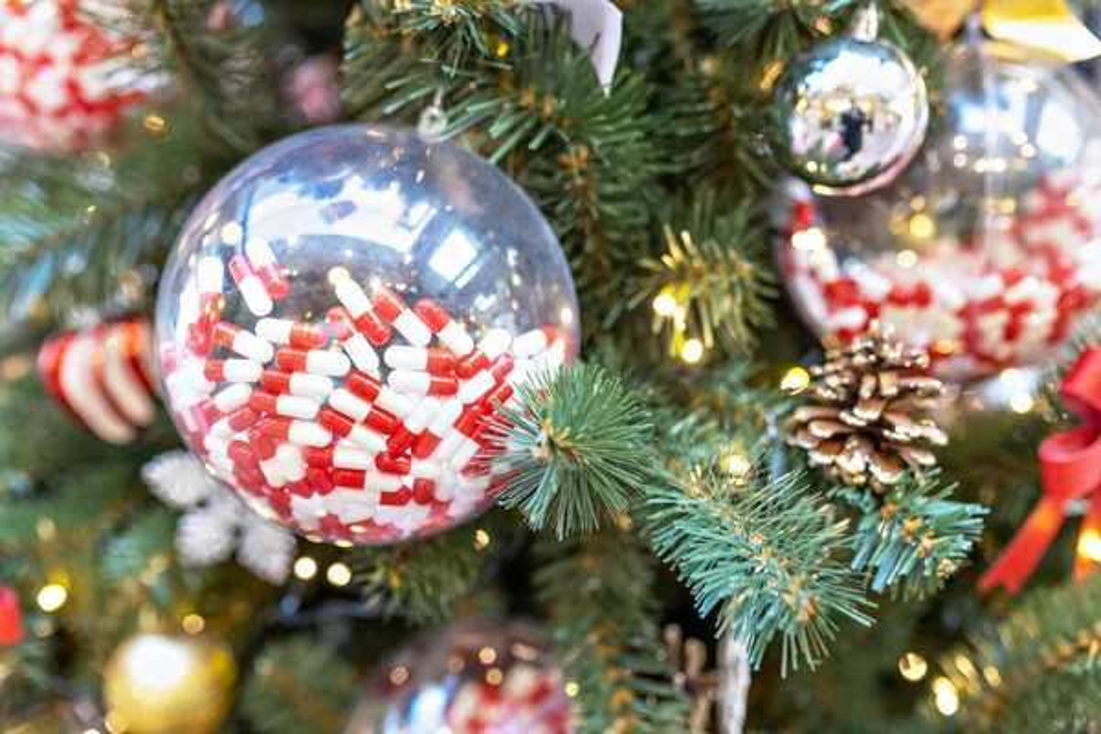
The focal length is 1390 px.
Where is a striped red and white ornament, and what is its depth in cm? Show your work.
Pixel: (103, 377)
Edges: (72, 331), (140, 432)
Size in the image = √((140 - 72)² + (432 - 331)²) = 122 px
Physical size ≈ 4.3 cm
Distance = focal length × physical size / size in the image = 1390 × 4.3 / 122 = 49.0 cm
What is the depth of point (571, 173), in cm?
40.3
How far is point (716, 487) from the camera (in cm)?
35.0
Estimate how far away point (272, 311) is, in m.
0.340
